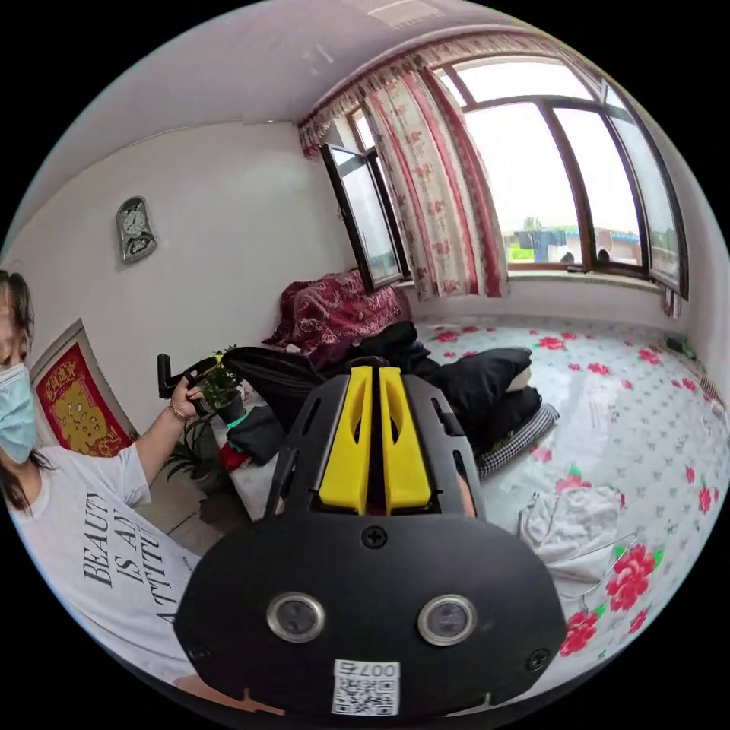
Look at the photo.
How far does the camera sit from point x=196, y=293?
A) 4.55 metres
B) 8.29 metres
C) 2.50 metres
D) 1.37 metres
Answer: D
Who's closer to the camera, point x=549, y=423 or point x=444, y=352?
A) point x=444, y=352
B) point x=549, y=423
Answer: B
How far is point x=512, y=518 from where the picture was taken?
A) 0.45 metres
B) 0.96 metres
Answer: A
